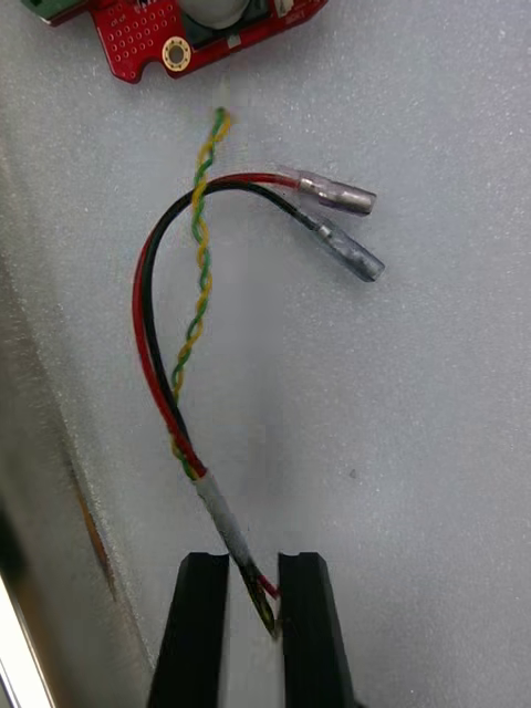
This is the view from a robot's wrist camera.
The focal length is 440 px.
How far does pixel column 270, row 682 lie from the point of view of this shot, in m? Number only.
0.131
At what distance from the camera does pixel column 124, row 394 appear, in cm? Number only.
11.2
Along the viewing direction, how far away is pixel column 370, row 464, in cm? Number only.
11.3
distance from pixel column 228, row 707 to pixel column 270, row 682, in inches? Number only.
0.7
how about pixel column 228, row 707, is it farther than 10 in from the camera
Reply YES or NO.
NO
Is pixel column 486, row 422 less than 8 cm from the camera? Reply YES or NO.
NO
